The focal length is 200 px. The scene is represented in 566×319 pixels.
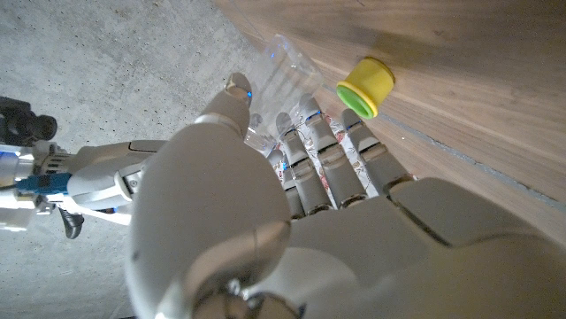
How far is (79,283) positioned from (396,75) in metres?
1.387

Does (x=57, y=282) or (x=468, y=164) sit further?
(x=57, y=282)

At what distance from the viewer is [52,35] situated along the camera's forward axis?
0.488 m

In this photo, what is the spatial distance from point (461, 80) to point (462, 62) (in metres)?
0.018

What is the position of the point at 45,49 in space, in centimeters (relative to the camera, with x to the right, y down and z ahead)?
(-58.4, -26.6, 49.4)

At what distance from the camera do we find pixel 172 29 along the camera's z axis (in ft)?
1.916

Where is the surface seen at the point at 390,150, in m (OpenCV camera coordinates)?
(0.253, -0.030, 0.445)

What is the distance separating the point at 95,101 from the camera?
59.2 centimetres

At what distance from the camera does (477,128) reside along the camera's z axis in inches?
6.70

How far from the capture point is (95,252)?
86.6 cm

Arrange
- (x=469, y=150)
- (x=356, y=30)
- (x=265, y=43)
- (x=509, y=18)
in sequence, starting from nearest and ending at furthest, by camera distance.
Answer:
1. (x=509, y=18)
2. (x=356, y=30)
3. (x=469, y=150)
4. (x=265, y=43)

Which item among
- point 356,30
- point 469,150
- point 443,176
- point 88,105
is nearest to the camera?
point 356,30

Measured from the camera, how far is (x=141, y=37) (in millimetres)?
563

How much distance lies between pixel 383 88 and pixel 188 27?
634 mm

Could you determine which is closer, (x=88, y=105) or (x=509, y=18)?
(x=509, y=18)

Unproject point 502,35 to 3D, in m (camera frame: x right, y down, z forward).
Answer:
(0.112, -0.060, 0.099)

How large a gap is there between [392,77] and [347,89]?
43 millimetres

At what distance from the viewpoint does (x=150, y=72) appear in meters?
0.614

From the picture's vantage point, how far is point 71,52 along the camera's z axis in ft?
1.696

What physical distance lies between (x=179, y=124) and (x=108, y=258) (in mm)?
698

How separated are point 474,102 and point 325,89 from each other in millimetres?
305

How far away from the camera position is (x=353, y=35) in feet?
0.632

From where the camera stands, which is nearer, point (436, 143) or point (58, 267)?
point (436, 143)
